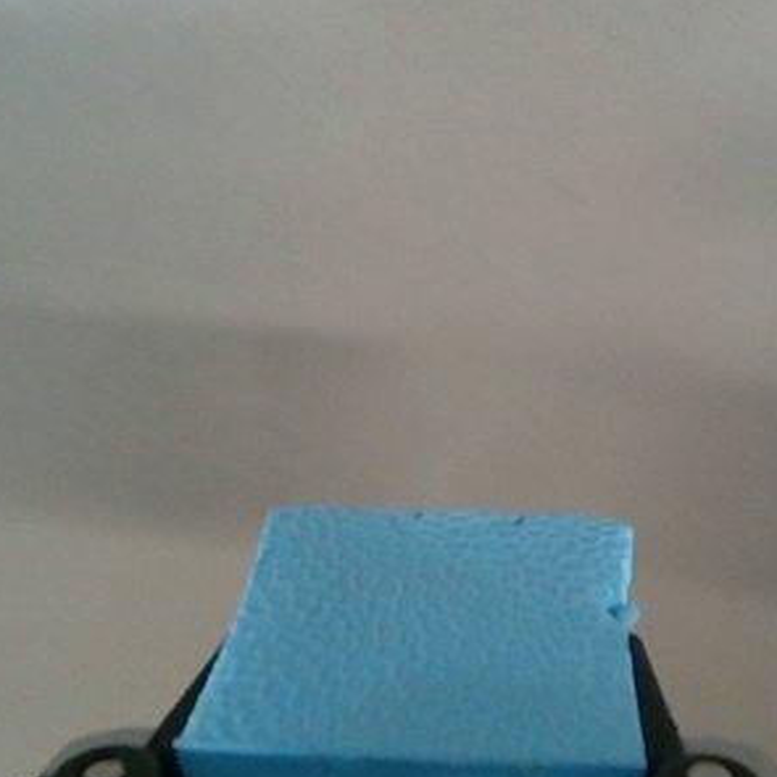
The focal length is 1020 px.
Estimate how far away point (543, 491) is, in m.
0.32
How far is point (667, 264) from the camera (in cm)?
29.4
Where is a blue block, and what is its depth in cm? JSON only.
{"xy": [412, 746], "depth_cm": 11.4}
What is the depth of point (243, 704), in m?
0.12
